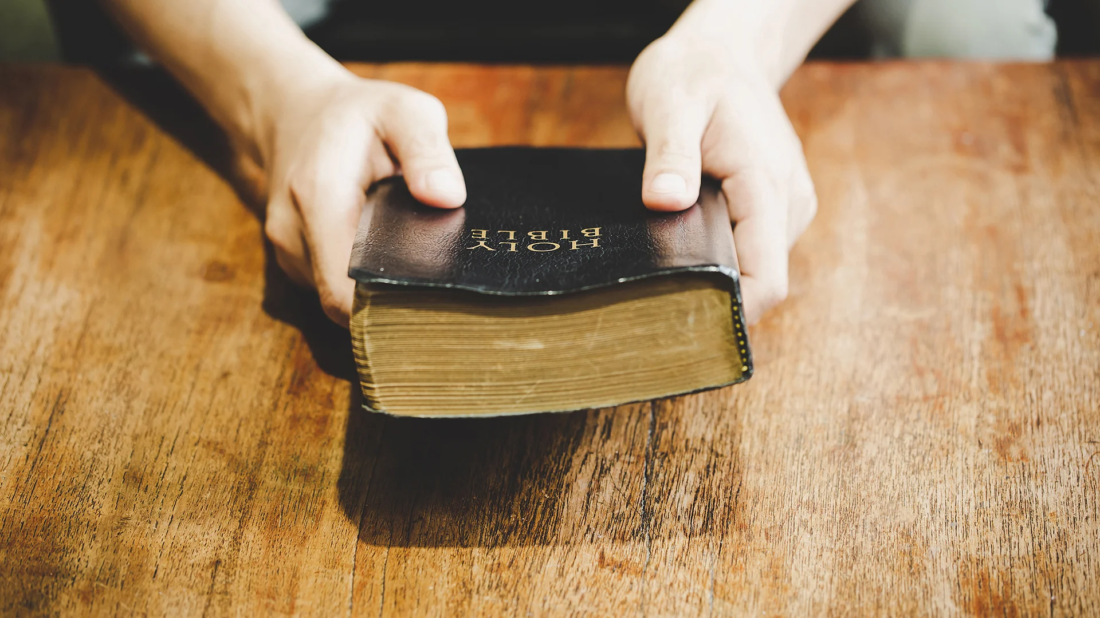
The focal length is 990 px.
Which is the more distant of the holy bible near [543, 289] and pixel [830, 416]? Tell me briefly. That's pixel [830, 416].
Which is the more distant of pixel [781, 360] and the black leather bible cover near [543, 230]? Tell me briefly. That's pixel [781, 360].
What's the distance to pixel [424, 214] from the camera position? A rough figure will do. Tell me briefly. I'd estimate 38 centimetres.
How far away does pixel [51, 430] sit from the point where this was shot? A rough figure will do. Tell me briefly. Maybe 40 centimetres.
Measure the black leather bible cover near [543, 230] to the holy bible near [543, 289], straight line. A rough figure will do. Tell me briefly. 5 centimetres
